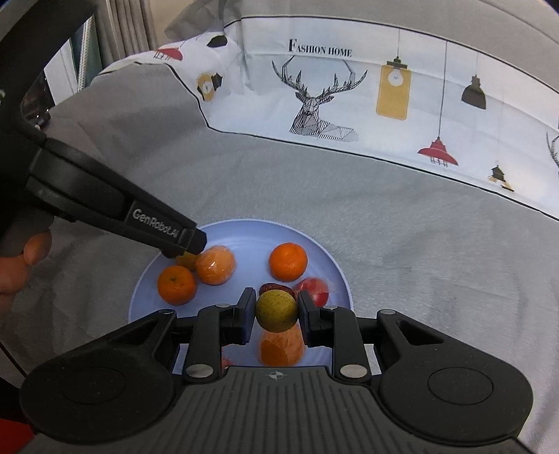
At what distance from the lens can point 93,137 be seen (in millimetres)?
260

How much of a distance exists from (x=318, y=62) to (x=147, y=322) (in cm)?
53.4

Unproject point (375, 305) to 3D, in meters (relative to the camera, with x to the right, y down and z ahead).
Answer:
(0.093, 0.067, 0.229)

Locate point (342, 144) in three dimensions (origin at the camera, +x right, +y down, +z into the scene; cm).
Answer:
(11.1, -15.4, 42.0)

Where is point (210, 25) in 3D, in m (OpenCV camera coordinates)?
(-0.185, -0.579, 0.536)

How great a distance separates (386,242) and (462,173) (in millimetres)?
243

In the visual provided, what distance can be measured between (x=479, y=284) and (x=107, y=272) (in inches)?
17.07

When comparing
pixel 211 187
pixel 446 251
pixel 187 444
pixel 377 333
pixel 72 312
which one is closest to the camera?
pixel 187 444

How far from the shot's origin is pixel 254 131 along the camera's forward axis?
452 mm

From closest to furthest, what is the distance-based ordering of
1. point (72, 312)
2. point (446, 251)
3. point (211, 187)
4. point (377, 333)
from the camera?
point (377, 333) → point (72, 312) → point (446, 251) → point (211, 187)

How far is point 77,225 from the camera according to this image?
0.865 ft

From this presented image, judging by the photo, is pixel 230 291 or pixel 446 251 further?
pixel 446 251

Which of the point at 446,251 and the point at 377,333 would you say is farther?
the point at 446,251

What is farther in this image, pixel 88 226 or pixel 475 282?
pixel 88 226

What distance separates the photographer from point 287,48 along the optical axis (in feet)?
1.427

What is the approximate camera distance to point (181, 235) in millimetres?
120

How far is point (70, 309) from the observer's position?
0.221 metres

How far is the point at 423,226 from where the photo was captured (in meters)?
0.291

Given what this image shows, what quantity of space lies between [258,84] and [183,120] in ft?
0.663

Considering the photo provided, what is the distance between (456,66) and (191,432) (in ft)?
1.933

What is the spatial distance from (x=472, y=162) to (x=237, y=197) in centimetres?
42.7

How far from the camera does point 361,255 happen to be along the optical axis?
0.270 meters

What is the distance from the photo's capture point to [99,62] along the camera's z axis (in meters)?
0.545
